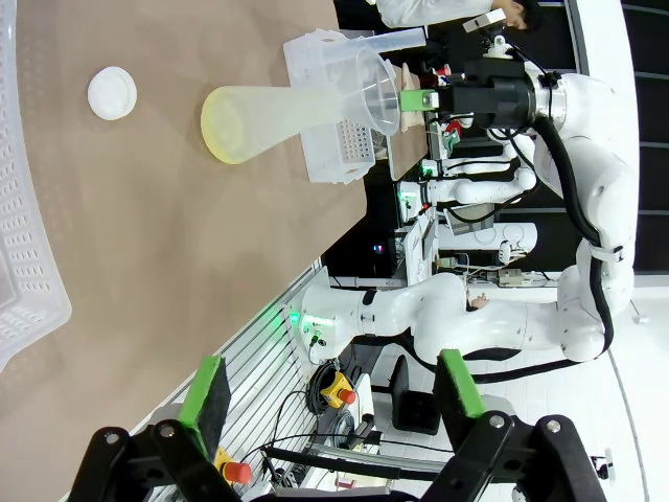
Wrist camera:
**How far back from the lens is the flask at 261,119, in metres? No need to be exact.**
0.4

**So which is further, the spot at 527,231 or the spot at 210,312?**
spot at 527,231

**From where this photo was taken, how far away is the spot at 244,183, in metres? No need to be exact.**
0.5

